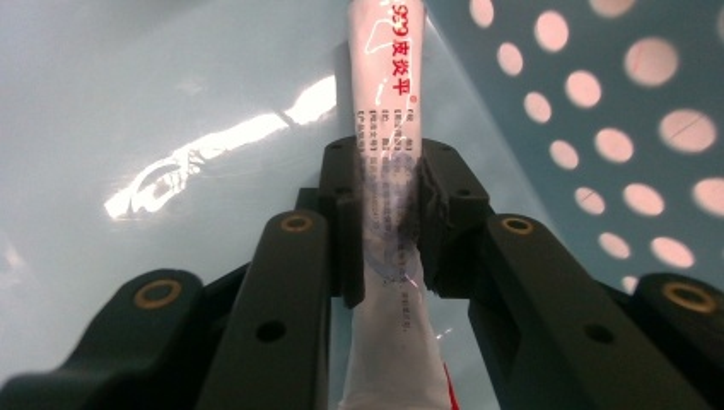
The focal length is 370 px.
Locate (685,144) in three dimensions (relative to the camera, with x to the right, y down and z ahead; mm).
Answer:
(62, -12, 70)

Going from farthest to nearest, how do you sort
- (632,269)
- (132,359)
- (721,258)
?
(632,269) → (721,258) → (132,359)

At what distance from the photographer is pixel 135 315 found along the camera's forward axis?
2.29 inches

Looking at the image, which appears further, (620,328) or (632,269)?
(632,269)

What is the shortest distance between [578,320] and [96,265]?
11.4 cm

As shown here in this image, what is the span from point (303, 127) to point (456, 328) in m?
0.08

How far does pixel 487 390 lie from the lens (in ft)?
0.39

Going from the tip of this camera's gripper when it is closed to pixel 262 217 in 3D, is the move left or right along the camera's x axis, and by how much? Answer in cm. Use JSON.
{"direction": "left", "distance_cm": 3.4}

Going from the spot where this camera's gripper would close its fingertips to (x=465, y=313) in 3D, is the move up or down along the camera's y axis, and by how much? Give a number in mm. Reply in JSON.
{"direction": "down", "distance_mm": 39}

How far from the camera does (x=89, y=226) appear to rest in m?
0.10

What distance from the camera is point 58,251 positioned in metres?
0.10

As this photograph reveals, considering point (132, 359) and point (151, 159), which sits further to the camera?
point (151, 159)

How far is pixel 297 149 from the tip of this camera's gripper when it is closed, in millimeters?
26

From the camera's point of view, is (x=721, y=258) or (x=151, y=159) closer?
(x=721, y=258)

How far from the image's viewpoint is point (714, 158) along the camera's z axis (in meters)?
0.07

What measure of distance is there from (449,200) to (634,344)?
0.130 feet

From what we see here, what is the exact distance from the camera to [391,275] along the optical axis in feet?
0.32

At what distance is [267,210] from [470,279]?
0.06 metres

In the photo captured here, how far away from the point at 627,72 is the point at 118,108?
122 millimetres

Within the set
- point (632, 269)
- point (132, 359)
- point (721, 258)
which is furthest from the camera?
point (632, 269)

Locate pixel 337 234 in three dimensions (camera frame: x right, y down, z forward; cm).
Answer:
(-0.6, 0.7, 8.3)

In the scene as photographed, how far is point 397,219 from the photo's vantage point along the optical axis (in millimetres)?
97

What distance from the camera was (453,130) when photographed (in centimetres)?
11.7

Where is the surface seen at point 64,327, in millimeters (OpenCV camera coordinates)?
(-81, 33, 99)

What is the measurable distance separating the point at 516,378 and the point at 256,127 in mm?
89

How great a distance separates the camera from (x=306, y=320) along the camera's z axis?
0.06 meters

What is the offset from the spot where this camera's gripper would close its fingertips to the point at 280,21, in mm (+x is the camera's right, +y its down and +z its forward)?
(-28, -49, 0)
